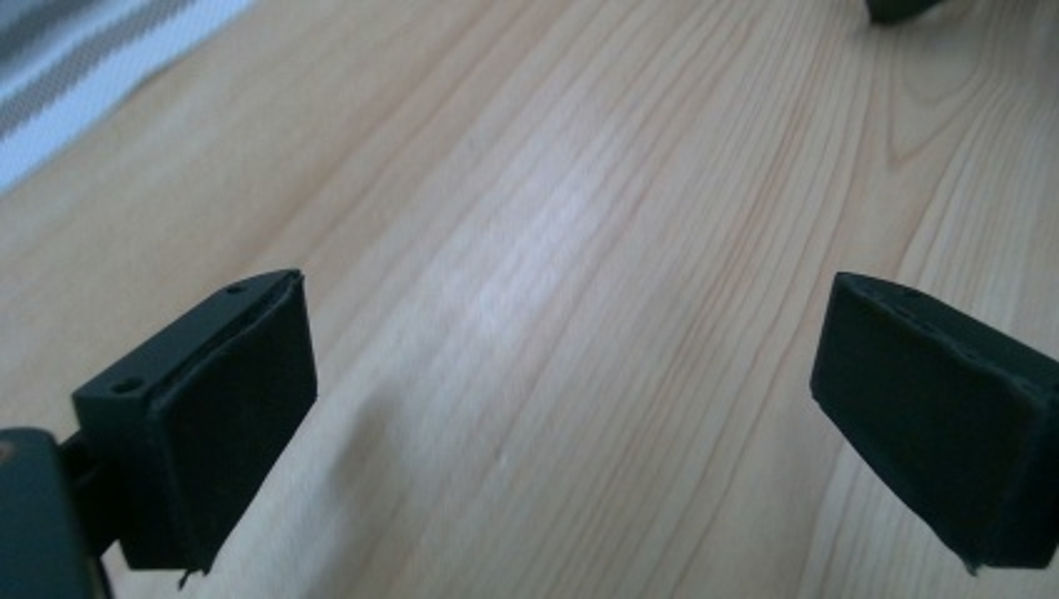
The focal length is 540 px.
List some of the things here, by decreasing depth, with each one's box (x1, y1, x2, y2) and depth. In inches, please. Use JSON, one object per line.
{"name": "black plastic object", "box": [812, 275, 1059, 572], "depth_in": 3.0}
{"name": "black plastic object", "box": [75, 272, 317, 572], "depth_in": 2.8}

